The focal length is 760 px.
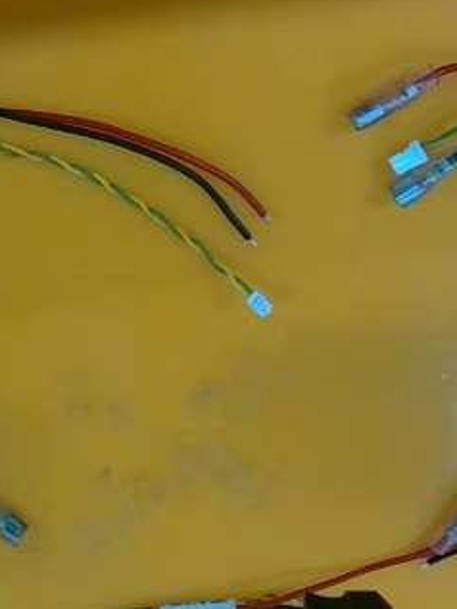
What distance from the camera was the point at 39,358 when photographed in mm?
202

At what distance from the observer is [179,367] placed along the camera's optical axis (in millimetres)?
209

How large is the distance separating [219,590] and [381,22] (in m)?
0.173

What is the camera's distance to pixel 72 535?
0.749 feet

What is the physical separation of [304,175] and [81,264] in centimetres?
6.0

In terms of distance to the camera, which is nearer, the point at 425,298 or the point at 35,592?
the point at 425,298

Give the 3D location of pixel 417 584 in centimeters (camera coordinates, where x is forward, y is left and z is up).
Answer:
(25.3, -5.8, -8.7)

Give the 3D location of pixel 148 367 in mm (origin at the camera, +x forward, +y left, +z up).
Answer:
(207, 22, -17)

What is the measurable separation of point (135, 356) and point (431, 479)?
0.317 ft

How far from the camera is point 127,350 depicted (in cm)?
20.4

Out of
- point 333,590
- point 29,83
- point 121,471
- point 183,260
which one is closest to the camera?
point 29,83

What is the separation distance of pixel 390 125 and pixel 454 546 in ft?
0.438

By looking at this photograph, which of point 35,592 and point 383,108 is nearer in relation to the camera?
point 383,108

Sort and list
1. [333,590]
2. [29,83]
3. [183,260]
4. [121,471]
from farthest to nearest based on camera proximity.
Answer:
[333,590]
[121,471]
[183,260]
[29,83]

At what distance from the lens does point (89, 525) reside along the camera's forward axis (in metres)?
0.228

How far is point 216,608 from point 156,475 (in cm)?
5.3

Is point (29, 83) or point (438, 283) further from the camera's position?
point (438, 283)

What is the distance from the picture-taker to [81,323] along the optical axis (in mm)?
199

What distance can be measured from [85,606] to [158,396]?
0.079m

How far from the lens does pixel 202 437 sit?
219mm

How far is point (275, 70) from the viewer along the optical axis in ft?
0.584

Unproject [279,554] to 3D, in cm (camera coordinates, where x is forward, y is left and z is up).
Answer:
(24.1, -1.5, -7.6)

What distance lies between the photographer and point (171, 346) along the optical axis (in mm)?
206
